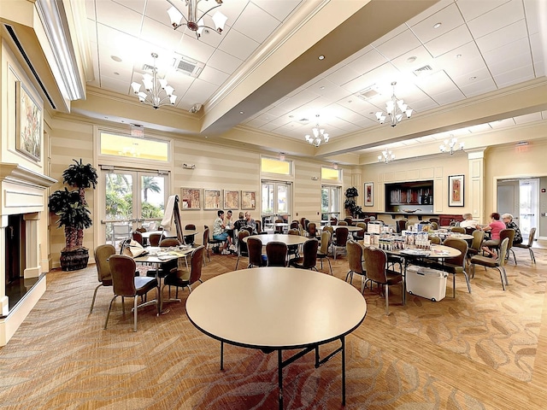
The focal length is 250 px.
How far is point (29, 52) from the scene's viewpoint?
10.8 feet

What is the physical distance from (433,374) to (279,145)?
8.37 metres

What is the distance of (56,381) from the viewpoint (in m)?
2.33

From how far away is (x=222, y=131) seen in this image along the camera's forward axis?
7.61 metres

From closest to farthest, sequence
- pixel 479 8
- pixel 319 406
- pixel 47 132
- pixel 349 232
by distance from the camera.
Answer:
pixel 319 406, pixel 479 8, pixel 47 132, pixel 349 232

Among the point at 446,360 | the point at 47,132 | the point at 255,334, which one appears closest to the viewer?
the point at 255,334

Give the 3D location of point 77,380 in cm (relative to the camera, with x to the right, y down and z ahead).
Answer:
(-181, 162, 233)

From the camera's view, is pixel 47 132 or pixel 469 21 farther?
pixel 47 132

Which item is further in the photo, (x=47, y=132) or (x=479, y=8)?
(x=47, y=132)

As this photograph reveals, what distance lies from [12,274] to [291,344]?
17.9 feet

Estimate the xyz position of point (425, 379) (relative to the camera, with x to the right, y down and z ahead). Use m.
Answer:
(1.40, 1.61, 2.33)

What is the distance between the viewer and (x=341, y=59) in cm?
391

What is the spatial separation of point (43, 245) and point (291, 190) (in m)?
8.29

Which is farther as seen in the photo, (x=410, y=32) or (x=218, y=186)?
(x=218, y=186)

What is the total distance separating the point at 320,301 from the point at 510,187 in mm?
12857

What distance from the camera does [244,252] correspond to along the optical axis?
582 cm

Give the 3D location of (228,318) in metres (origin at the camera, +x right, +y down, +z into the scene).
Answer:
(-0.28, 0.71, 1.57)

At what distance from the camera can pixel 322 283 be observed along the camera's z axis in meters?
2.24

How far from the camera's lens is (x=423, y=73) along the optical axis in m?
5.14

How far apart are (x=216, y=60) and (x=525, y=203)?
1269cm

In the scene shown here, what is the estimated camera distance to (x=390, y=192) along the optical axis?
43.5ft

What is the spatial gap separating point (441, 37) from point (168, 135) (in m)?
7.08

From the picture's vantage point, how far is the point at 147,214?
25.0 feet
